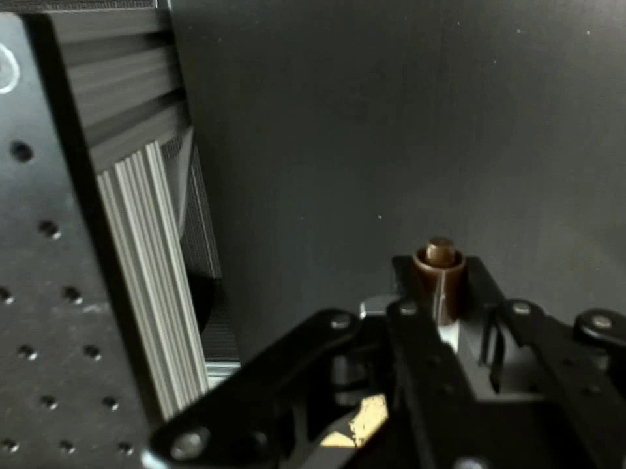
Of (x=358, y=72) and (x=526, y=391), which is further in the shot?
(x=358, y=72)

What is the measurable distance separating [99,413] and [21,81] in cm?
12.2

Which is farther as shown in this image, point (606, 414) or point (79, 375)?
point (79, 375)

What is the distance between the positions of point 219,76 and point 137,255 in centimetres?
9.0

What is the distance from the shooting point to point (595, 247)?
9.14 inches

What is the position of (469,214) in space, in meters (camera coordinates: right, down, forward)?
(0.077, -0.010, 0.232)

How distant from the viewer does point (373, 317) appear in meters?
0.133

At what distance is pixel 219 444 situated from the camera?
0.272ft

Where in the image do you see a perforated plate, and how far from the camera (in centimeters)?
(25, 260), 15.6 centimeters

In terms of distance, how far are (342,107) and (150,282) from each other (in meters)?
0.110

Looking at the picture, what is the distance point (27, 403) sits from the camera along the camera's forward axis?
18.9 cm

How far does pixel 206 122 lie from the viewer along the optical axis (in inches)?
8.88

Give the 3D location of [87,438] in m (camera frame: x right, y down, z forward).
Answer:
(-0.088, 0.081, 0.196)

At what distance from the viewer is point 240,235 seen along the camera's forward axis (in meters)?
0.253

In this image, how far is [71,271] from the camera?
6.18 inches

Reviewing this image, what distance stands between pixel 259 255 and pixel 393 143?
0.092 m

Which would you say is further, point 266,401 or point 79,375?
point 79,375

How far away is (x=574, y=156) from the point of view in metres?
0.212
